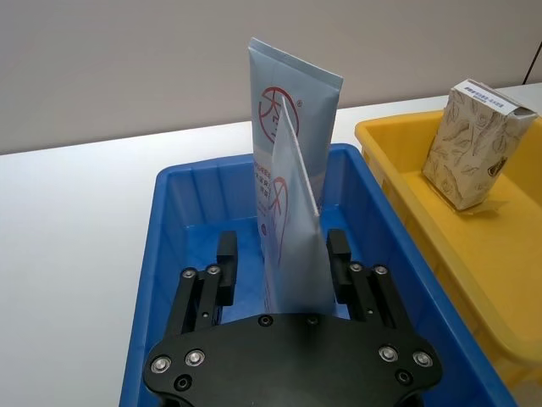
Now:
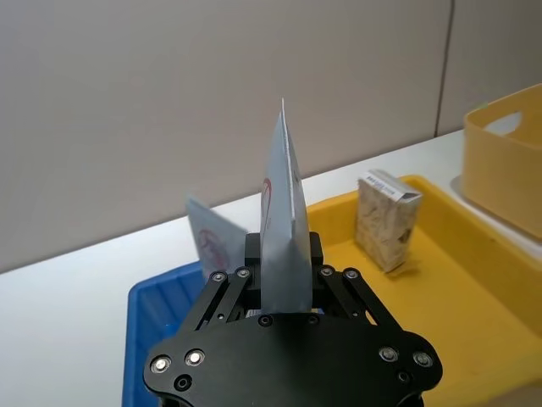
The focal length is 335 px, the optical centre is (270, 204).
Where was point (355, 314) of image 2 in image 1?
on the gripper
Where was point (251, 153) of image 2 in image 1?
[313, 60]
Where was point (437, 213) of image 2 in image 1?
[536, 152]
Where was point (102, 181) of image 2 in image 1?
[141, 56]
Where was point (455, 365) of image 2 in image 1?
[539, 324]
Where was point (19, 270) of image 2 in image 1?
[42, 146]
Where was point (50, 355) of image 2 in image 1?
[64, 232]
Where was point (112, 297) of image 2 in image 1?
[136, 187]
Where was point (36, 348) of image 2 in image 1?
[50, 222]
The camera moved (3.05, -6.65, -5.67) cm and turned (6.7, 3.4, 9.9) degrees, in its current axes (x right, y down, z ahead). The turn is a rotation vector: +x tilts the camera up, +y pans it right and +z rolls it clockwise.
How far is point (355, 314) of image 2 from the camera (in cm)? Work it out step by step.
Same point in image 1: it moves with the camera, so can't triangulate
Depth by eye ≈ 13.3 cm
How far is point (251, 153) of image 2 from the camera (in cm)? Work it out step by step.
Same point in image 1: (313, 60)
Lens distortion: small
Without the rotation = (313, 60) rotated by (-6.7, -3.4, -9.9) degrees = (271, 101)
Disparity in y = 101 - 153 = -52 px
Pixels from centre = 101 - 204 = -103 px
Depth = (focal length × move down - pixels from centre × move ahead) / disparity = (335 × (-6.65) - (-103) × (-5.67)) / (-52) = (-2227.75 - 584.01) / (-52) = -2811.76 / (-52) = 54.1 cm
